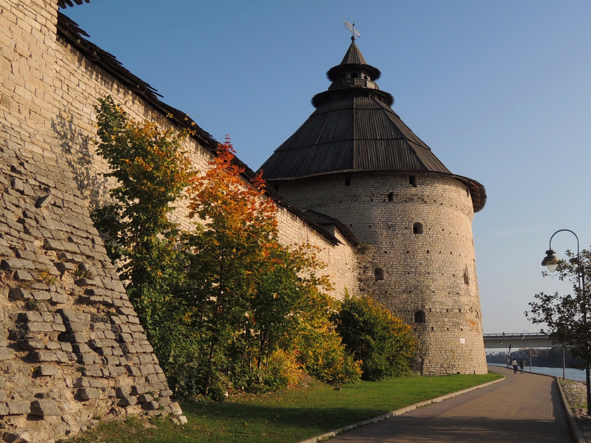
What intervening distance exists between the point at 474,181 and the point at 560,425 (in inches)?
846

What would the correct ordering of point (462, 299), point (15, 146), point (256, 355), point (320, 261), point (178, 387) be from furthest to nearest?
point (462, 299) → point (320, 261) → point (256, 355) → point (178, 387) → point (15, 146)

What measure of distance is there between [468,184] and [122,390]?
27.6m

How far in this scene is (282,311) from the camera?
41.6 feet

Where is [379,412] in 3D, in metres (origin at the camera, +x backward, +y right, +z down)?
(-11.90, 1.74, 3.91)

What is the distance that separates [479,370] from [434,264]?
6.22 metres

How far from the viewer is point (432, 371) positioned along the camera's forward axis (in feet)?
91.2

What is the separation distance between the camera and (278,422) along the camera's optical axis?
982cm

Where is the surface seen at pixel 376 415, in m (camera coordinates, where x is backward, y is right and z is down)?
(-11.45, 1.60, 3.82)

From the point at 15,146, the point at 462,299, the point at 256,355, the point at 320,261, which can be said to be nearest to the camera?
the point at 15,146

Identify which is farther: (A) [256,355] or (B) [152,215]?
(A) [256,355]

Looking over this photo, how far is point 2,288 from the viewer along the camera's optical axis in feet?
22.6

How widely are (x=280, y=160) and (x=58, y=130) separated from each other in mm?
23896

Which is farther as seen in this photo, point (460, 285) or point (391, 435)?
point (460, 285)

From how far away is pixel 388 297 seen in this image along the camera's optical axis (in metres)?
28.7

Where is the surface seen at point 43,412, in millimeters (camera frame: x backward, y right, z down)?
(-6332, -2601, 1972)

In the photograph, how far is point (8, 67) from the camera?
8669mm

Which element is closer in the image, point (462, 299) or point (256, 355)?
point (256, 355)

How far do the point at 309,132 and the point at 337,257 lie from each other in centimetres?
1111

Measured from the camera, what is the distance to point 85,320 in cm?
768

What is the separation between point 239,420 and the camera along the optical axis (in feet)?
31.4

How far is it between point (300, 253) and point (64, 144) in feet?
18.3

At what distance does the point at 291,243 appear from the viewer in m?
20.1
